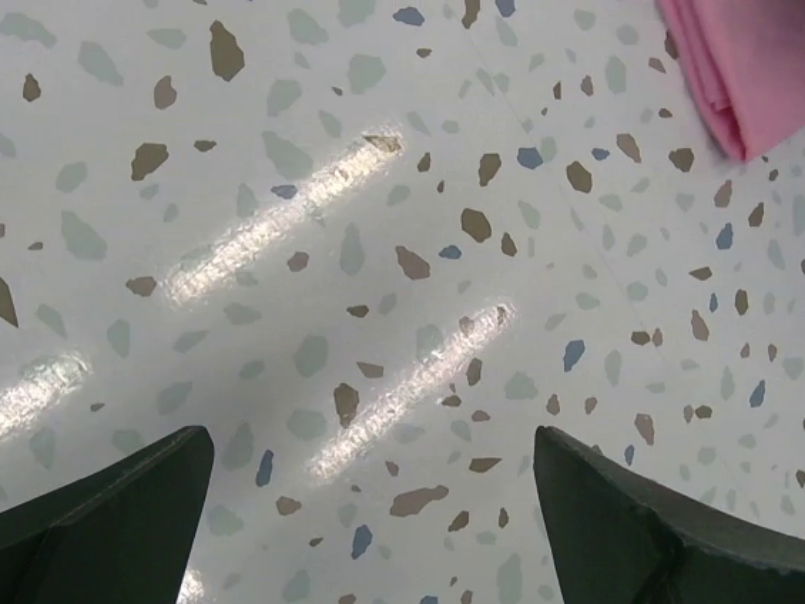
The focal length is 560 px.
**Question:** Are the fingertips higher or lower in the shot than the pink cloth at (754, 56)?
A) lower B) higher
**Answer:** A)

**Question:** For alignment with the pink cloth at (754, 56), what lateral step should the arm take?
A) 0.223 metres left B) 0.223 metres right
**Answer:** B)

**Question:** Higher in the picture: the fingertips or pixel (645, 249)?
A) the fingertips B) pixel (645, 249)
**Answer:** B)

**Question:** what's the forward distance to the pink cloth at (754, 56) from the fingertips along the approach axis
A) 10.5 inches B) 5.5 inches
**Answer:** A)

